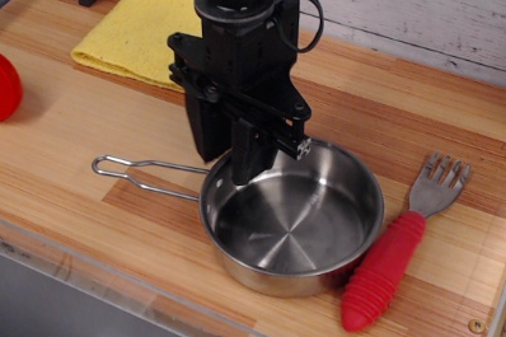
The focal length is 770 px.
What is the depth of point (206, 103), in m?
0.427
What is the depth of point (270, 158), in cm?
44.0
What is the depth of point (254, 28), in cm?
38.4
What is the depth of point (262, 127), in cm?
40.4
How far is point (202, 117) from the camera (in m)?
0.433
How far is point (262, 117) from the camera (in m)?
0.402
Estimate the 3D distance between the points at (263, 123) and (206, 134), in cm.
5.2
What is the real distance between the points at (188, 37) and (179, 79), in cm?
2.6
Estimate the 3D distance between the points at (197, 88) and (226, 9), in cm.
6.6
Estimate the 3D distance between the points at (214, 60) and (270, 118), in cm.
4.2
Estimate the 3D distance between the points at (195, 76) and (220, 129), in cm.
3.7
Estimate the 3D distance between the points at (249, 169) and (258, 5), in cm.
9.4
